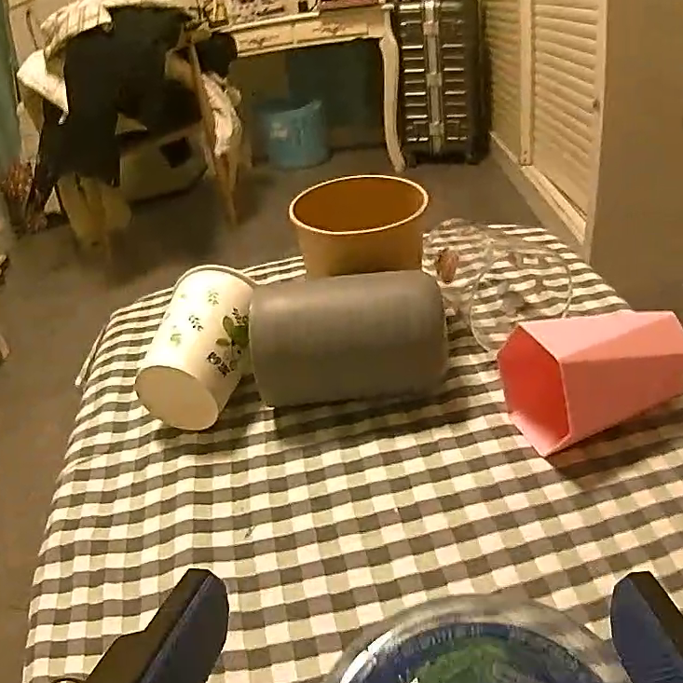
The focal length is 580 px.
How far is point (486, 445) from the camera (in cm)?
30.1
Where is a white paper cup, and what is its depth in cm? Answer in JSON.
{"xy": [193, 365], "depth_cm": 28.7}
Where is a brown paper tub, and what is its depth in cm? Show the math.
Position in the image: (358, 239)
Opposite edges: (295, 229), (421, 219)
Size in the image = √((421 − 295)² + (229 − 219)²) = 126 px
Actual size ≈ 7.4 cm
Depth = focal length × actual size / size in the image = 580 × 7.4 / 126 = 34.1 cm
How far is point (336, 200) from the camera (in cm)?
36.7
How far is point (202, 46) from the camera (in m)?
1.44
